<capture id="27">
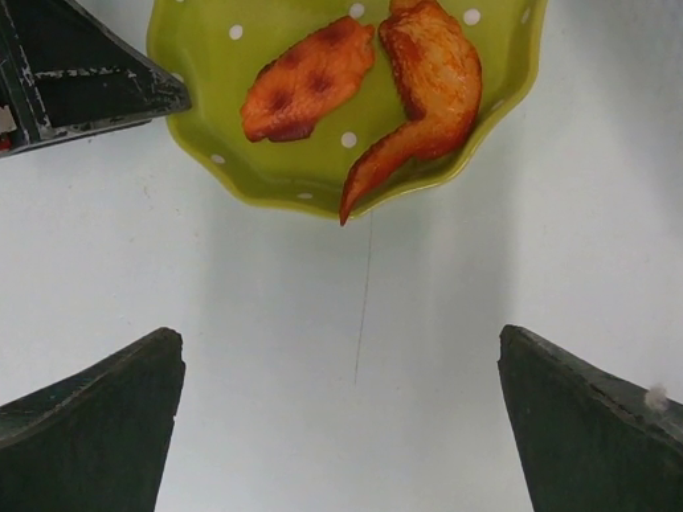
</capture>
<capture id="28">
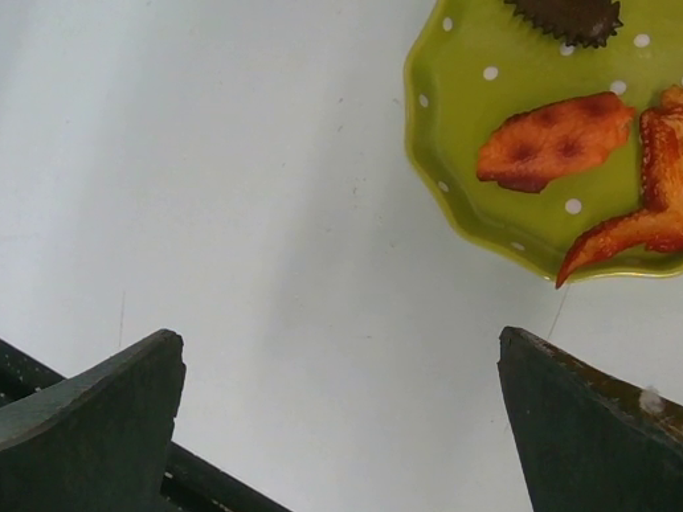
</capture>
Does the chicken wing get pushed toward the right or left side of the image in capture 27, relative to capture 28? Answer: left
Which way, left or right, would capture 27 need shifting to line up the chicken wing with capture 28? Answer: right
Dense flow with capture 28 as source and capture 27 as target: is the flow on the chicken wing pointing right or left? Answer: left
